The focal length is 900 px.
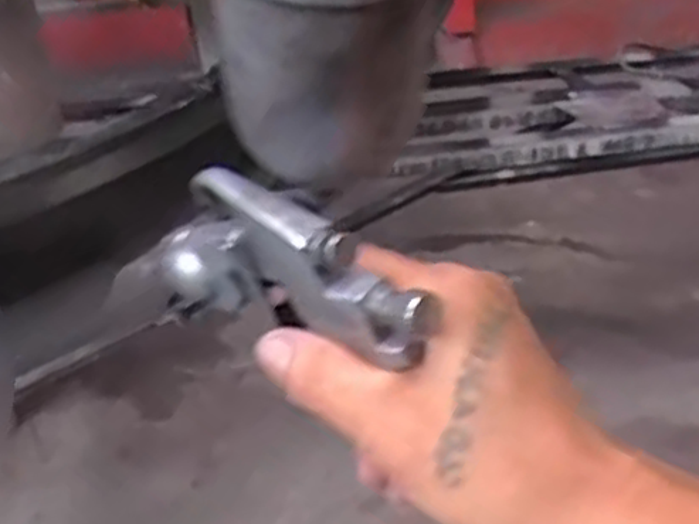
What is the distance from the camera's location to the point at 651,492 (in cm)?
29.3

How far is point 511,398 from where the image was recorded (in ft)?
0.947

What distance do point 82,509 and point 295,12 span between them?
1101 mm

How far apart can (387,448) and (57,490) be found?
1.046 m

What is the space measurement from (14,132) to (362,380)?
80.0cm

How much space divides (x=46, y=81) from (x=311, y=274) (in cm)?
79.9

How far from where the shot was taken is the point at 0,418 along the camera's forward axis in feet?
4.000

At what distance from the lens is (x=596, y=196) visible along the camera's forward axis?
5.952 ft

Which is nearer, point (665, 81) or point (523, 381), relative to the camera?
point (523, 381)

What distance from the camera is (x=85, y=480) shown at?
1.263m

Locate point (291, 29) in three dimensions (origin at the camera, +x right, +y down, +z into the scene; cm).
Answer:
(-1.8, -7.4, 28.7)

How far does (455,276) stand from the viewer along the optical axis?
300mm

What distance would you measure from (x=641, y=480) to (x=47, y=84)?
0.876 meters

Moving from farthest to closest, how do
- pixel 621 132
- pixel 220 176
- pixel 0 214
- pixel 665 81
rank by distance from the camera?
1. pixel 665 81
2. pixel 621 132
3. pixel 0 214
4. pixel 220 176

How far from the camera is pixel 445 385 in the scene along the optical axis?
0.293 m

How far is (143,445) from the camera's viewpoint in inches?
52.21

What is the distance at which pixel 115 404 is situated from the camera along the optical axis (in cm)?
135.1

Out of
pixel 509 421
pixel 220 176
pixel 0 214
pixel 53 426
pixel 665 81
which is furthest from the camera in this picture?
pixel 53 426

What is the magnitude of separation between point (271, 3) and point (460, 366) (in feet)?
0.423

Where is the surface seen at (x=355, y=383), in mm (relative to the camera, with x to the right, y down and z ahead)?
(3, 40, 307)

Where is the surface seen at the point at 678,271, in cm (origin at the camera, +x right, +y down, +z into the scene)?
(58.7, 1.8, 155.5)

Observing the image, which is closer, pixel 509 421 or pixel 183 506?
pixel 509 421

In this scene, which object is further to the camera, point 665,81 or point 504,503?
point 665,81
